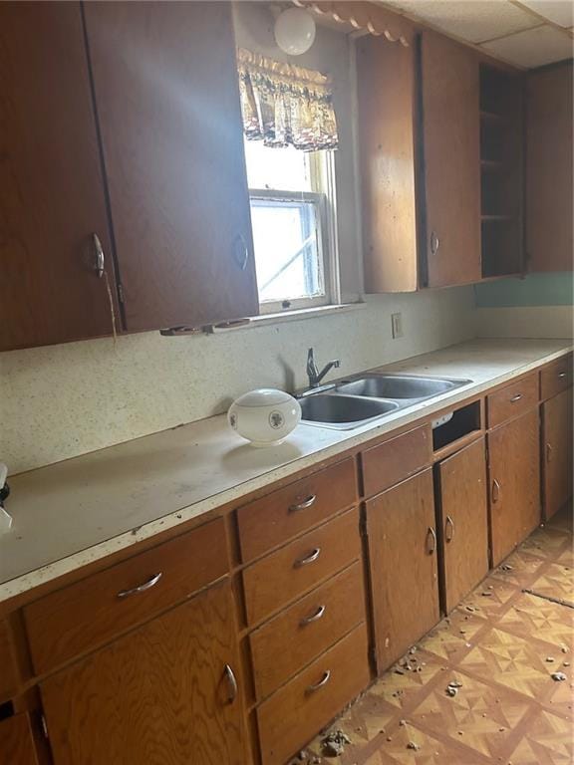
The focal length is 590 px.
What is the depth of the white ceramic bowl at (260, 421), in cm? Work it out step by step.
Endpoints: (227, 417), (301, 417)
True span ≈ 20.8 cm
Apparent span = 301 - 227 = 74 px
Depth = focal length · true span / apparent span = 590 · 20.8 / 74 = 165.8 cm
